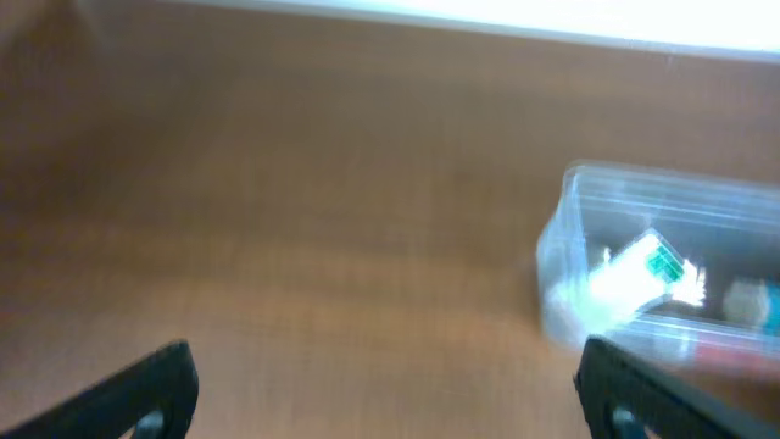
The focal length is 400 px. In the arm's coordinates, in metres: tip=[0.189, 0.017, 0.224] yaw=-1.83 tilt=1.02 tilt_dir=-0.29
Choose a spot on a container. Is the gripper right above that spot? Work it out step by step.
Container: pixel (659, 248)
Going straight down, the gripper lands at: (372, 433)
Error right in the image ≈ 0.248 m
Error up in the image ≈ 0.144 m
Image right, in the arm's axes = (cos(yaw), sin(yaw)) = (cos(-1.83), sin(-1.83)) = (-0.256, -0.967)
Image up, in the arm's axes = (-sin(yaw), cos(yaw)) = (0.967, -0.256)
Move = error right × image right + error up × image up = 0.248 × (-0.256, -0.967) + 0.144 × (0.967, -0.256) = (0.076, -0.277) m
New position = tip + move = (0.189, 0.017) + (0.076, -0.277) = (0.265, -0.260) m
Length of the move = √(0.076² + (-0.277)²) = 0.287 m
Lined up (within 0.02 m)? 0.287 ≥ 0.02, so no
